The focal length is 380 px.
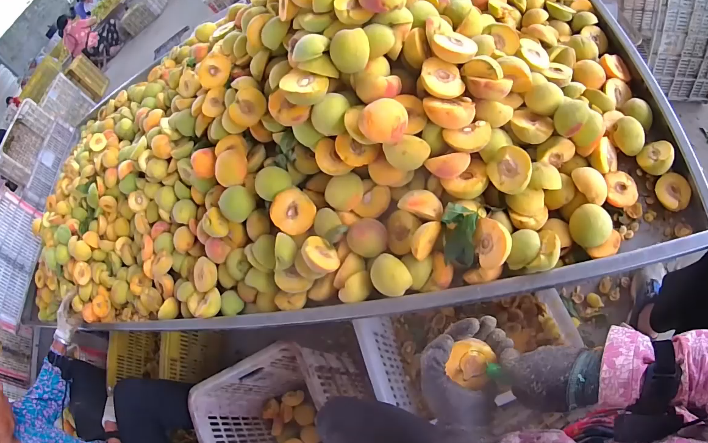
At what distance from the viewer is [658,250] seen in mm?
376

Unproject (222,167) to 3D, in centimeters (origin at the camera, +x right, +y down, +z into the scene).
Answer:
(-24.0, -9.5, 65.0)

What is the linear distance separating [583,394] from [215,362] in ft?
3.568

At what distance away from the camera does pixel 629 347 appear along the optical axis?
0.261m

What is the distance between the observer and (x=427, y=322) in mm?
798

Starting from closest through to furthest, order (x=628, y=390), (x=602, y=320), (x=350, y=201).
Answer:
(x=628, y=390) → (x=350, y=201) → (x=602, y=320)

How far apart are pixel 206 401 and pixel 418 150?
75.5cm

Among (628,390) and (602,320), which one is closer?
(628,390)

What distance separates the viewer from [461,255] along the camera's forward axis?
49.5cm

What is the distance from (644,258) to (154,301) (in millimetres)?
947

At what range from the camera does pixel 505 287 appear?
1.469ft

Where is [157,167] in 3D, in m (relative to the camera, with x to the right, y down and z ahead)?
(-0.471, -0.124, 0.799)

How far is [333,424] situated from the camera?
46.5 centimetres

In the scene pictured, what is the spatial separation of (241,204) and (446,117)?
39.6 centimetres

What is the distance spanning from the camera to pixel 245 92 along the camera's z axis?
2.023 feet

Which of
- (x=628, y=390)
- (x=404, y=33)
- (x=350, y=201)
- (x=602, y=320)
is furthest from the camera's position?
(x=602, y=320)

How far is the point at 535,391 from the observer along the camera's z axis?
305 mm

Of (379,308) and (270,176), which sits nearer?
(379,308)

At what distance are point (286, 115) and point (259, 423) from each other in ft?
2.724

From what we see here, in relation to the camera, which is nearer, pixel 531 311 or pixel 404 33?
pixel 404 33

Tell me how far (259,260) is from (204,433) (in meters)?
0.483

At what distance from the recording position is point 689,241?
354 millimetres

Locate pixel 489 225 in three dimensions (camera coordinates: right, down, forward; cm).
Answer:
(17.0, 0.6, 45.1)
